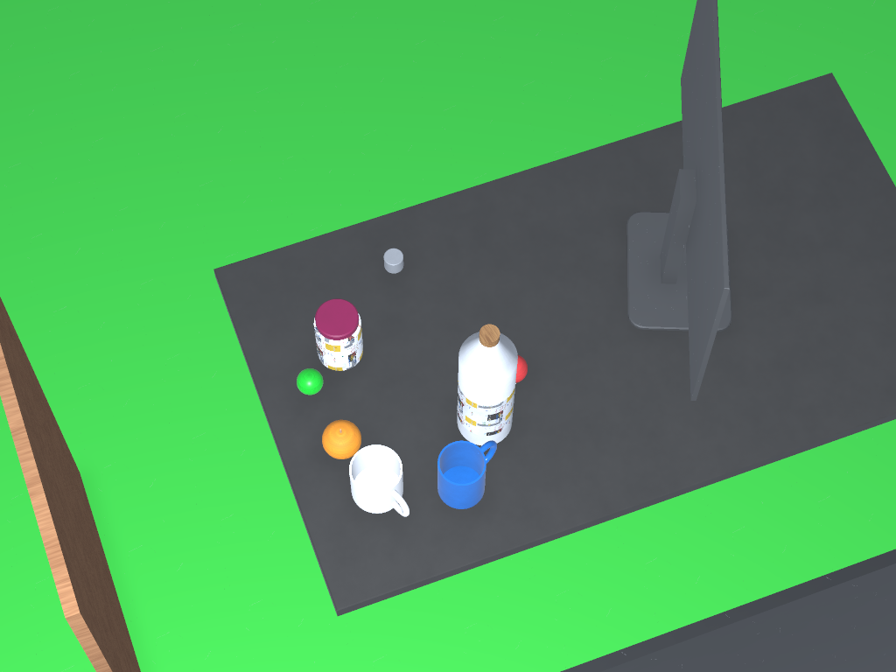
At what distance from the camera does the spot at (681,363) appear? 9.9 ft
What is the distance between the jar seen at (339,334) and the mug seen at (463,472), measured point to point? 1.0 ft
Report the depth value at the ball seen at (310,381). 9.7 ft
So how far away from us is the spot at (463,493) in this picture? 9.3 ft
